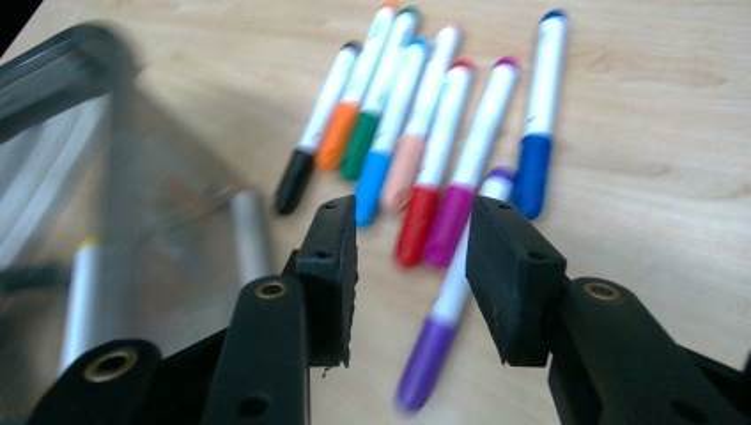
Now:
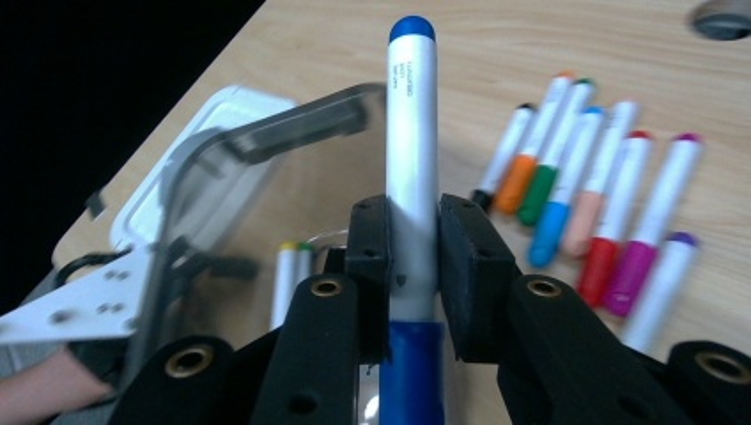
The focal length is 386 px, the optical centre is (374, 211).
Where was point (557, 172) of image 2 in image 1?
[380, 117]
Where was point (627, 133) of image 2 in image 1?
[449, 65]
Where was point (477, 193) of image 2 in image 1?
[296, 153]
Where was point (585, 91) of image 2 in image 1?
[408, 21]
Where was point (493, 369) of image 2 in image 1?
hidden
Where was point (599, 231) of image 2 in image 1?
[419, 177]
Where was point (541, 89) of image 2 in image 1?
[367, 24]
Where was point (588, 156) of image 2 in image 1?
[411, 95]
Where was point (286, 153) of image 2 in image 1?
[31, 130]
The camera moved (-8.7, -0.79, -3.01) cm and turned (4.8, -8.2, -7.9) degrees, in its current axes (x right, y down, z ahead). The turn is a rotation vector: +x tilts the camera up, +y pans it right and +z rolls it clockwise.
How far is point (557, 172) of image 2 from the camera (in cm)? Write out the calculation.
Match in image 1: (380, 117)
Lens distortion: small
Without the rotation = (380, 117) rotated by (-4.8, 8.2, 7.9) degrees = (446, 155)
Disparity in x = 446 - 557 = -111 px
Pixels from centre = 446 - 374 = 72 px
Depth = (focal length * move right - pixels from centre * move ahead) / disparity = (386 * (-8.7) - 72 * (-3.01)) / (-111) = (-3358.2 - (-216.72)) / (-111) = -3141.48 / (-111) = 28.3 cm
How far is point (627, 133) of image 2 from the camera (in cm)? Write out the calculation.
Match in image 1: (449, 65)
Lens distortion: small
Without the rotation = (449, 65) rotated by (-4.8, 8.2, 7.9) degrees = (523, 111)
Disparity in x = 523 - 627 = -104 px
Pixels from centre = 523 - 374 = 149 px
Depth = (focal length * move right - pixels from centre * move ahead) / disparity = (386 * (-8.7) - 149 * (-3.01)) / (-104) = (-3358.2 - (-448.49)) / (-104) = -2909.71 / (-104) = 28.0 cm
